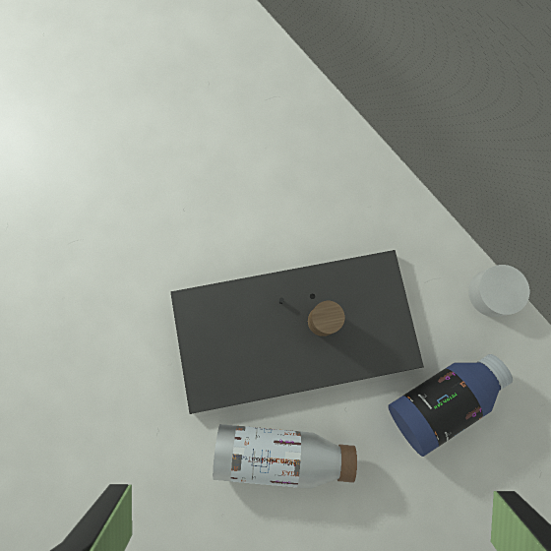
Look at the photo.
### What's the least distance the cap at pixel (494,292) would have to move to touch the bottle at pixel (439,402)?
About 3.9cm

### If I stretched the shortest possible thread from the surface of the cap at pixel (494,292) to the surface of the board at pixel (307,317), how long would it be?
About 6.5cm

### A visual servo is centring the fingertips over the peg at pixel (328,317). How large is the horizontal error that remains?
About 8.6cm

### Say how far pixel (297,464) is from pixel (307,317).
About 12.7cm

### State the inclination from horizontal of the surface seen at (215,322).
About 0 degrees

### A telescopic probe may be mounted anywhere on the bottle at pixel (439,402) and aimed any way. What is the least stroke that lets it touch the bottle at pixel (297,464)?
About 4.5cm

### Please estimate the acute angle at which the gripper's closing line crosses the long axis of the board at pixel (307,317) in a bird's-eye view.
About 12 degrees

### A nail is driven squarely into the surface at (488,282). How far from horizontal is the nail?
About 90 degrees

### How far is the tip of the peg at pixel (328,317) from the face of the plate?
About 4.1cm

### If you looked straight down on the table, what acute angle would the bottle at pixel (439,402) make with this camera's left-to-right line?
About 31 degrees

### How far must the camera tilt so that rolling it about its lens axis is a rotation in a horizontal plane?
About 11 degrees

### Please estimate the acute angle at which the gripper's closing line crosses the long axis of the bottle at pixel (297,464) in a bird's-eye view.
About 4 degrees

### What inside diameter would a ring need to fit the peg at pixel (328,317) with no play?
About 2.8cm

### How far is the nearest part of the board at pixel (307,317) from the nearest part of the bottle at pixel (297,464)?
About 1.4cm

